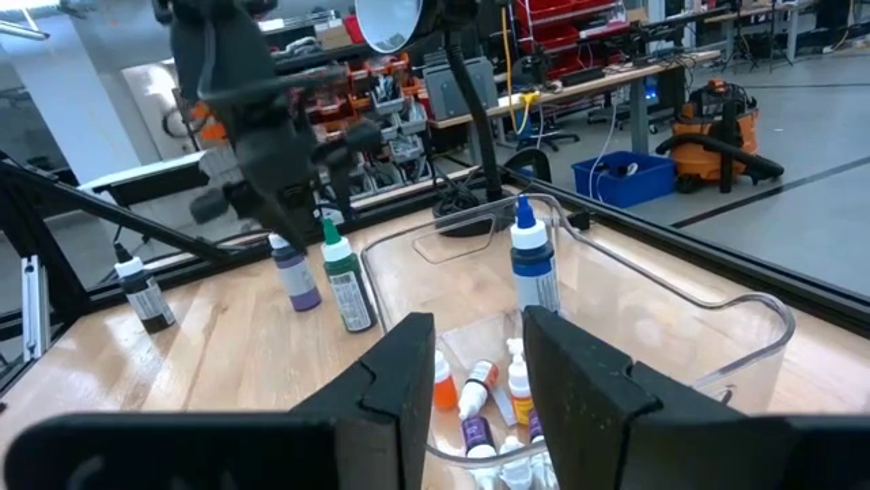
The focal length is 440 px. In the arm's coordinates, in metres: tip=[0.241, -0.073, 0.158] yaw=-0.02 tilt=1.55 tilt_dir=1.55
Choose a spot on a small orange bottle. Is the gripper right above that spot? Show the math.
Small orange bottle: at (445, 388)
Spot straight below the gripper: below the picture
Offset right in the picture ≈ -0.037 m
Offset up in the picture ≈ 0.157 m
Picture right, in the arm's axes = (cos(yaw), sin(yaw)) = (cos(-0.02), sin(-0.02)) = (1.000, -0.020)
Picture up, in the arm's axes = (-sin(yaw), cos(yaw)) = (0.020, 1.000)
Move = offset right × picture right + offset up × picture up = -0.037 × (1.000, -0.020) + 0.157 × (0.020, 1.000) = (-0.034, 0.158) m
Target = tip + move = (0.241, -0.073) + (-0.034, 0.158) = (0.207, 0.085) m
Length of the move = √((-0.034)² + 0.158²) = 0.162 m
Lined up (within 0.02 m)? 0.162 ≥ 0.02, so no
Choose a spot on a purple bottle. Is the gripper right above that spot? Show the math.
Purple bottle: at (294, 272)
Spot straight below the gripper: below the picture
Offset right in the picture ≈ -0.204 m
Offset up in the picture ≈ 0.366 m
Picture right, in the arm's axes = (cos(yaw), sin(yaw)) = (cos(-0.02), sin(-0.02)) = (1.000, -0.020)
Picture up, in the arm's axes = (-sin(yaw), cos(yaw)) = (0.020, 1.000)
Move = offset right × picture right + offset up × picture up = -0.204 × (1.000, -0.020) + 0.366 × (0.020, 1.000) = (-0.197, 0.370) m
Target = tip + move = (0.241, -0.073) + (-0.197, 0.370) = (0.044, 0.297) m
Length of the move = √((-0.197)² + 0.370²) = 0.419 m
Lined up (within 0.02 m)? 0.419 ≥ 0.02, so no
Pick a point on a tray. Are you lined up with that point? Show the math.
Tray: at (439, 274)
Spot straight below the gripper: below the picture
Offset right in the picture ≈ -0.041 m
Offset up in the picture ≈ 0.371 m
Picture right, in the arm's axes = (cos(yaw), sin(yaw)) = (cos(-0.02), sin(-0.02)) = (1.000, -0.020)
Picture up, in the arm's axes = (-sin(yaw), cos(yaw)) = (0.020, 1.000)
Move = offset right × picture right + offset up × picture up = -0.041 × (1.000, -0.020) + 0.371 × (0.020, 1.000) = (-0.034, 0.372) m
Target = tip + move = (0.241, -0.073) + (-0.034, 0.372) = (0.207, 0.299) m
Length of the move = √((-0.034)² + 0.372²) = 0.374 m
Lined up (within 0.02 m)? 0.374 ≥ 0.02, so no
